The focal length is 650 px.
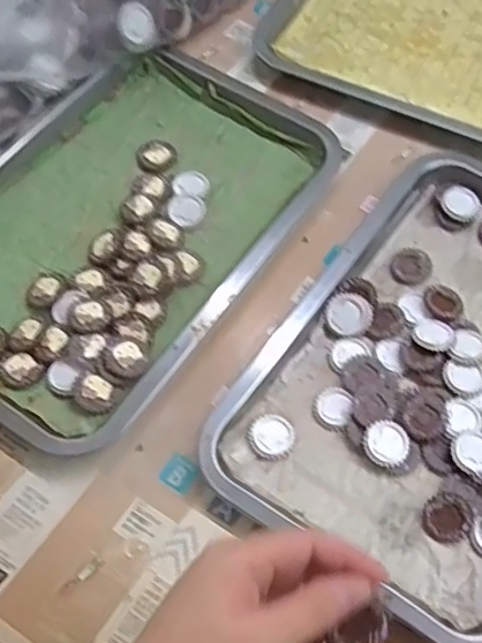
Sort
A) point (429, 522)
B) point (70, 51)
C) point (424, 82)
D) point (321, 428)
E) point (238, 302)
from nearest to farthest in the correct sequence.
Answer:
point (429, 522), point (321, 428), point (238, 302), point (70, 51), point (424, 82)

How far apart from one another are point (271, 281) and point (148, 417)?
12.9cm

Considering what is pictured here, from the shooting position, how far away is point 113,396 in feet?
1.364

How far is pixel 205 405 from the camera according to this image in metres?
0.416

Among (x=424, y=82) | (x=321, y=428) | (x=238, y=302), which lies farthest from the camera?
(x=424, y=82)

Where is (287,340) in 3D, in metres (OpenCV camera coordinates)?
(0.030, 0.013, 0.418)

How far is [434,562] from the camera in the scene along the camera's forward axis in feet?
1.171

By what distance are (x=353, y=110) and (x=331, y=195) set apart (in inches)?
3.75

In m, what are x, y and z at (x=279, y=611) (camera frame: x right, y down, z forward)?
(0.015, 0.114, 0.247)

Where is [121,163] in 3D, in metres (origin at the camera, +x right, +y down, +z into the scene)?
(-0.088, -0.118, 0.516)

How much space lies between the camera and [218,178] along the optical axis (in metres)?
0.506

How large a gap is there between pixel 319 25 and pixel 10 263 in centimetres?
33.8

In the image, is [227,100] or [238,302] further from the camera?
[227,100]

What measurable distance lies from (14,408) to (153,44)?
30.8cm

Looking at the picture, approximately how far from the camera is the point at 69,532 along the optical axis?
14.96 inches

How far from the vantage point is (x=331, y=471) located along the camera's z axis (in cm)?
38.9

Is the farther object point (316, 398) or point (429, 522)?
point (316, 398)

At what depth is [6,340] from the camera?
17.27 inches

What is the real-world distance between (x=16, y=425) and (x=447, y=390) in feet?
0.881

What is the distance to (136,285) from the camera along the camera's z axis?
1.461 ft

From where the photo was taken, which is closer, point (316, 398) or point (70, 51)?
point (316, 398)

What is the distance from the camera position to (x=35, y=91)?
1.692 ft

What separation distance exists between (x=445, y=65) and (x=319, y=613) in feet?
1.595
